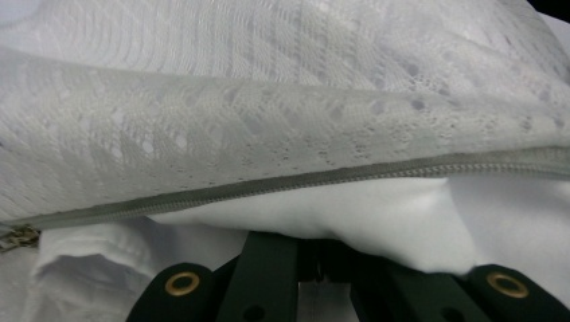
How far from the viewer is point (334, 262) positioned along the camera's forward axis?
3.05 inches

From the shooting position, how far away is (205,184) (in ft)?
0.307

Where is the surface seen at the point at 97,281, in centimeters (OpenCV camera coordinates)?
(-6.7, 4.3, 10.3)

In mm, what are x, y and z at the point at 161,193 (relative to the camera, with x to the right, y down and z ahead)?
(-40, 11, 94)

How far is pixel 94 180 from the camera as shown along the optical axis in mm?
95

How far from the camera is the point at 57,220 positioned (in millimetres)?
97

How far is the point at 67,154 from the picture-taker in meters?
0.095

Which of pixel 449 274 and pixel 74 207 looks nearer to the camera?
pixel 449 274

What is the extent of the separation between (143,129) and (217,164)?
0.026 metres

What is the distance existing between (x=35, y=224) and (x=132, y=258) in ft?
0.107

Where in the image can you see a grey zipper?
(303, 181)

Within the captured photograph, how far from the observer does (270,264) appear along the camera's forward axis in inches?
2.39

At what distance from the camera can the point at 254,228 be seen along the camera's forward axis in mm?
76

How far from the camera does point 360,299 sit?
0.068 m

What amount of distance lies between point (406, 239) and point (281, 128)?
0.167 feet

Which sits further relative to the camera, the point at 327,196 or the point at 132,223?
the point at 132,223
